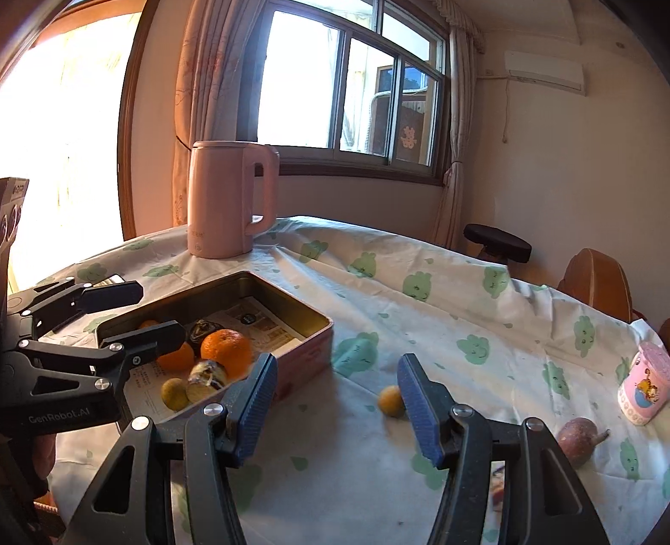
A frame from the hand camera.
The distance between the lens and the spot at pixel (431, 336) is 29.4 centimeters.
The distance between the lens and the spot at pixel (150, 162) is 80.5 centimeters.
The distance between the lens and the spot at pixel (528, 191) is 176.4 centimeters.
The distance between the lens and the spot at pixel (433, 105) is 183.6 centimeters.
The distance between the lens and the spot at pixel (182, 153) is 83.0 centimeters.
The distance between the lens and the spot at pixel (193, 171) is 39.8 centimeters.
